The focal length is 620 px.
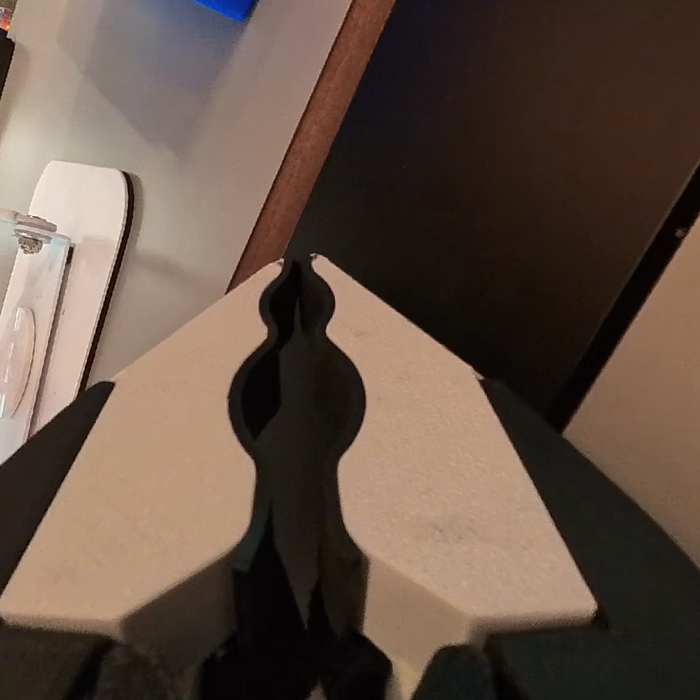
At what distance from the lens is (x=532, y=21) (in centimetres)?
12.7

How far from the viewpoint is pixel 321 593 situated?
0.471 feet

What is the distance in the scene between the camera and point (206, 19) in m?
0.24

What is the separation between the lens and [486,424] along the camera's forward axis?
0.09m

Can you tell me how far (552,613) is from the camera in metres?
0.07

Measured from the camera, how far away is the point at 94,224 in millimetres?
288

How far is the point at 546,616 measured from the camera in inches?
2.62

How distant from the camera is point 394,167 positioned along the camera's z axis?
0.15m

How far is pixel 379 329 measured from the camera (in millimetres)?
108
